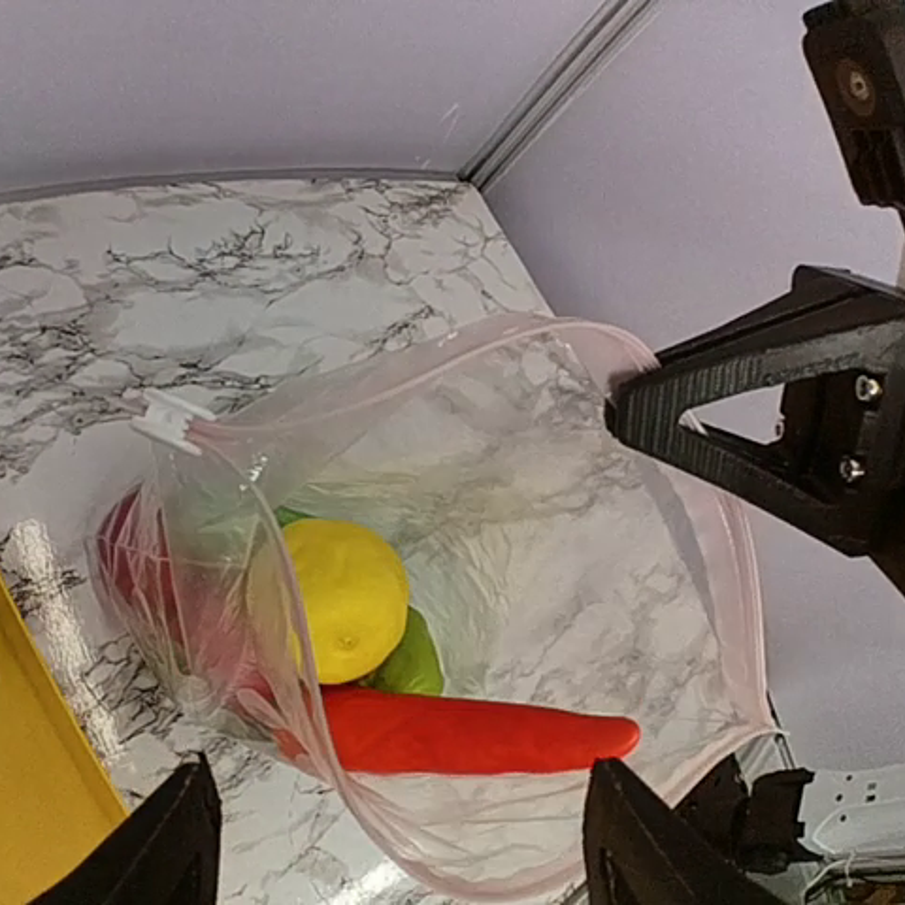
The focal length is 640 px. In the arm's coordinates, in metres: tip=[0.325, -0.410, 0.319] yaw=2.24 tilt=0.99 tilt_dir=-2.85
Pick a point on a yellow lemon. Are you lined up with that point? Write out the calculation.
Yellow lemon: at (351, 574)
Going straight down, the gripper lands at: (151, 758)
Offset right in the image ~ 0.055 m
Offset up in the image ~ 0.083 m
Image right, in the arm's axes = (cos(yaw), sin(yaw)) = (cos(2.24), sin(2.24)) = (-0.620, 0.784)
Image up, in the arm's axes = (-sin(yaw), cos(yaw)) = (-0.784, -0.620)
Move = offset right * image right + offset up * image up = 0.055 * (-0.620, 0.784) + 0.083 * (-0.784, -0.620) = (-0.099, -0.008) m
New position = tip + move = (0.325, -0.410) + (-0.099, -0.008) = (0.226, -0.418) m
Length of the move = sqrt((-0.099)**2 + (-0.008)**2) = 0.099 m
Lined up (within 0.02 m)? 0.099 >= 0.02, so no
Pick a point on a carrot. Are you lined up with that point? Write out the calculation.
Carrot: at (385, 734)
Going straight down, the gripper lands at: (151, 758)
Offset right in the image ~ 0.074 m
Offset up in the image ~ 0.016 m
Image right, in the arm's axes = (cos(yaw), sin(yaw)) = (cos(2.24), sin(2.24)) = (-0.620, 0.784)
Image up, in the arm's axes = (-sin(yaw), cos(yaw)) = (-0.784, -0.620)
Move = offset right * image right + offset up * image up = 0.074 * (-0.620, 0.784) + 0.016 * (-0.784, -0.620) = (-0.058, 0.048) m
New position = tip + move = (0.325, -0.410) + (-0.058, 0.048) = (0.267, -0.362) m
Length of the move = sqrt((-0.058)**2 + 0.048**2) = 0.075 m
Lined up (within 0.02 m)? 0.075 >= 0.02, so no
